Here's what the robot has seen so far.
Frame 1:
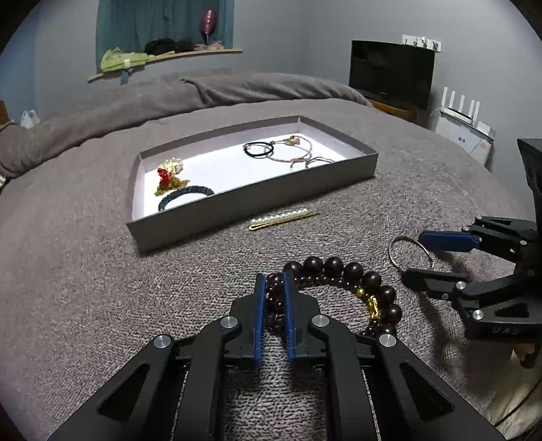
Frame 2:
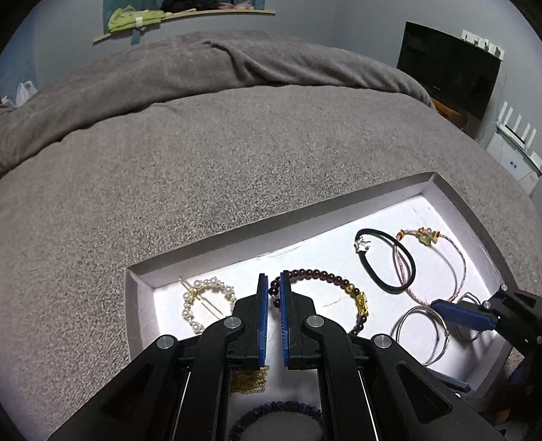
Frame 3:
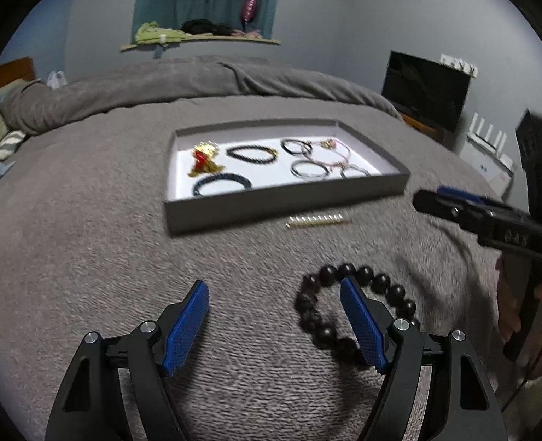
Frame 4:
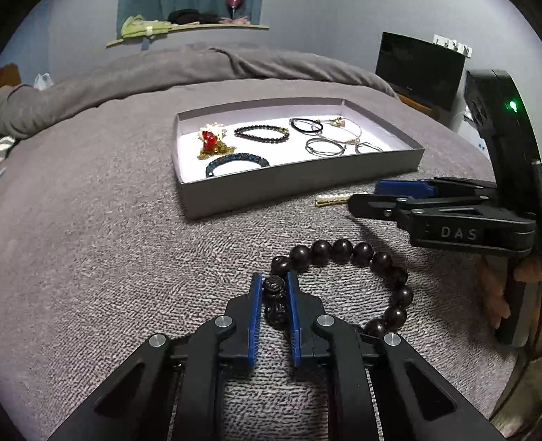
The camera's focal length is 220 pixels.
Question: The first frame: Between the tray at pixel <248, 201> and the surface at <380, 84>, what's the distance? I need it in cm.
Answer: 164.0 centimeters.

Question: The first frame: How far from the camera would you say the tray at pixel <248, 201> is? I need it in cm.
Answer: 19.4 centimeters.

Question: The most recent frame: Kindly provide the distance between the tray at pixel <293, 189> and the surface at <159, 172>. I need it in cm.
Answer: 14.5 centimeters.

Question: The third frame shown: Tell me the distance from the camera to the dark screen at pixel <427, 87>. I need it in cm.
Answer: 99.7 centimeters.

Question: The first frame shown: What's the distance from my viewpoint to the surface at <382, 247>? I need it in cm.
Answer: 16.5 centimeters.

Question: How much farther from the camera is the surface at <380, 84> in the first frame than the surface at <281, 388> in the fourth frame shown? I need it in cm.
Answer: 114.3 centimeters.

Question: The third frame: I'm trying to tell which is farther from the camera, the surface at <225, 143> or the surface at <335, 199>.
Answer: The surface at <225, 143>.

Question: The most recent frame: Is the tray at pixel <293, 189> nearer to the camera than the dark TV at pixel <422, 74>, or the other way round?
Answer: The tray.

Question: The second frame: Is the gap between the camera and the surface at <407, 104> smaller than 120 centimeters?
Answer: Yes.

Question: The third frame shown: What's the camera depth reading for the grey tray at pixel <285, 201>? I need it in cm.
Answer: 19.8 centimeters.

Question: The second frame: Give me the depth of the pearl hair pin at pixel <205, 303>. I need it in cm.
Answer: 13.6 centimeters.

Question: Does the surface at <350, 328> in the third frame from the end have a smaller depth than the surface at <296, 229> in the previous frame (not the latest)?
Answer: Yes.

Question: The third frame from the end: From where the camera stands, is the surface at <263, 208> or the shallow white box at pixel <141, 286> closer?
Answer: The shallow white box at pixel <141, 286>.

